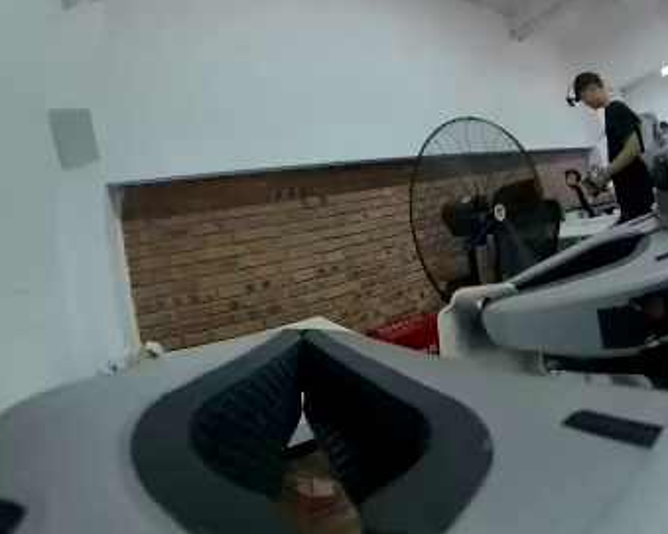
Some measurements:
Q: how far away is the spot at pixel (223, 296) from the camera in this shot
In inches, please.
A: 51.2 inches
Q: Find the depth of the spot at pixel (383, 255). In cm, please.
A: 171.4 centimeters
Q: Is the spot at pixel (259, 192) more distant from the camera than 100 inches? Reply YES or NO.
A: NO
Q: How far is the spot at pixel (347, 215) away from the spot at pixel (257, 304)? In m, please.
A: 0.664 meters
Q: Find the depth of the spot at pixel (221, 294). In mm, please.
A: 1297 millimeters
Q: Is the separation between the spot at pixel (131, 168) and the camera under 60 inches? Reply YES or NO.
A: YES
